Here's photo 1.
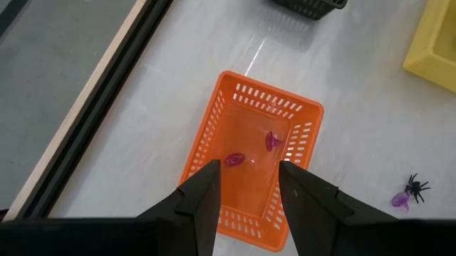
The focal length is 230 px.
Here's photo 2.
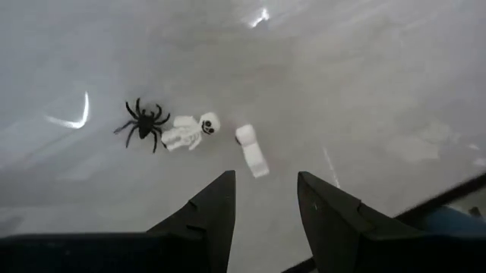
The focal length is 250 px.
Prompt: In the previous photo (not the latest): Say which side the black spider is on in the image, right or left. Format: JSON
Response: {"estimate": "right"}

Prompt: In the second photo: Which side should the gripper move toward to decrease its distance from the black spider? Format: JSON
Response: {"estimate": "left"}

